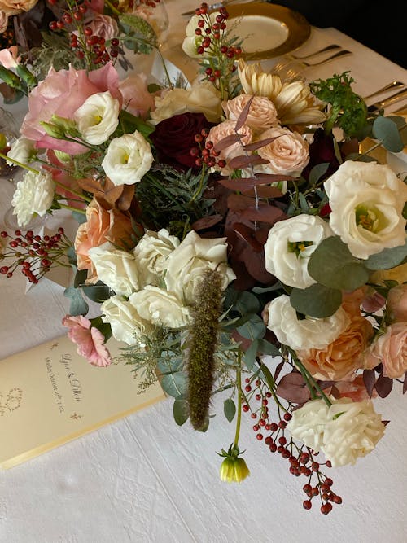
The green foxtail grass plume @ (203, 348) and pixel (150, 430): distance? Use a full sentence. The Euclidean distance from the green foxtail grass plume @ (203, 348) to pixel (150, 430) measures 32.7cm.
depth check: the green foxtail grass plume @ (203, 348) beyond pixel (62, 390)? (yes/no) No.
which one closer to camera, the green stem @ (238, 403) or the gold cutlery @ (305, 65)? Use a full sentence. Between the green stem @ (238, 403) and the gold cutlery @ (305, 65), the one more in the foreground is the green stem.
